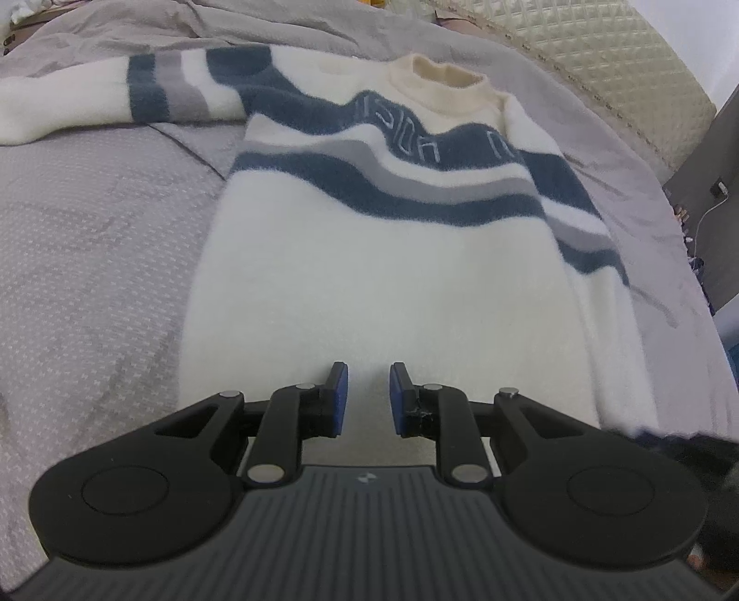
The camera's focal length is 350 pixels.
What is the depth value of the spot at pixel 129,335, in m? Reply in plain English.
Roughly 0.145 meters.
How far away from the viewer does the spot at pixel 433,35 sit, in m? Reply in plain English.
It's roughly 0.502 meters from the lens.
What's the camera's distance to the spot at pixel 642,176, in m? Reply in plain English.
Estimated at 0.627 meters.
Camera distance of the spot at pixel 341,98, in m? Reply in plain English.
Close to 0.330 meters.
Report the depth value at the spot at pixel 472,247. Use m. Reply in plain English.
Approximately 0.231 meters.
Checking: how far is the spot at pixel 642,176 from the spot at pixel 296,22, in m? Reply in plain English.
Roughly 0.847 meters in a straight line.
